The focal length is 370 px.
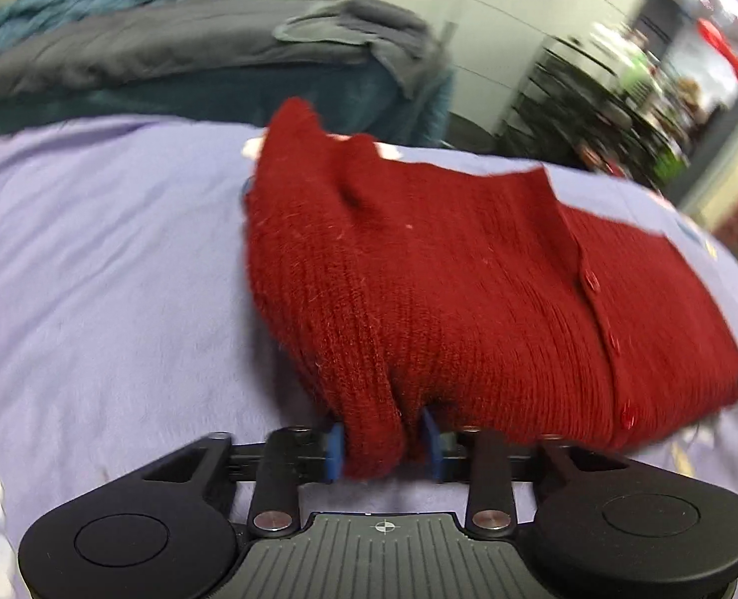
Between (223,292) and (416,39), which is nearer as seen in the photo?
(223,292)

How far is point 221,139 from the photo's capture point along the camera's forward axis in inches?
12.84

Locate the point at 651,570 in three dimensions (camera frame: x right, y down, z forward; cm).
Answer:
(4.2, 4.0, 3.2)

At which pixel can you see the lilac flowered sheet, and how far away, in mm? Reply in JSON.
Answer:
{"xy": [93, 259], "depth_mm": 199}

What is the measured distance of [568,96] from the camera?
909mm

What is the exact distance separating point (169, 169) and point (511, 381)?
304 mm

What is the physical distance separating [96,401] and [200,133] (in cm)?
28.2

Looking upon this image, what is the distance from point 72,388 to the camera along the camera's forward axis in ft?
0.487

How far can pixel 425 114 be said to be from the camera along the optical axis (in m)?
0.838

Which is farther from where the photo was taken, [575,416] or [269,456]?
[575,416]

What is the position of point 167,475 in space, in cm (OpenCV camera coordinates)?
(-5.1, 4.3, 7.6)

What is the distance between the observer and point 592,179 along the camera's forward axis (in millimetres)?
458

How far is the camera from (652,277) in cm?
29.5

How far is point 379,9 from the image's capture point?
2.108 ft

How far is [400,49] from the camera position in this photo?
2.024ft

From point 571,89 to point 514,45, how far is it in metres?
0.391

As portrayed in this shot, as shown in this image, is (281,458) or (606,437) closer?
(281,458)

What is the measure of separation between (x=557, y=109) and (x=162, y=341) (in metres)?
1.222
